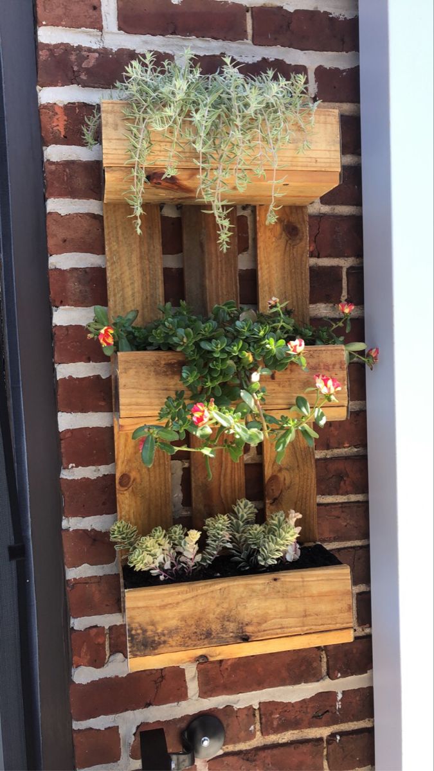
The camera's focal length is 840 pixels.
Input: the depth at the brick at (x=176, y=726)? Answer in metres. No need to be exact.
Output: Around 1.4m.
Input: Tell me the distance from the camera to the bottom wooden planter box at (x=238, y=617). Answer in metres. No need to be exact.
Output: Around 1.2m.
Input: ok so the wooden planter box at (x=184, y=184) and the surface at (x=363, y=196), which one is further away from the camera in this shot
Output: The surface at (x=363, y=196).
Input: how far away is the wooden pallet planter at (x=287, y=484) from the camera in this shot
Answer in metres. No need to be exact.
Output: Around 1.4m.
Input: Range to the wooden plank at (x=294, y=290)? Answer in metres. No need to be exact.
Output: Around 1.3m.
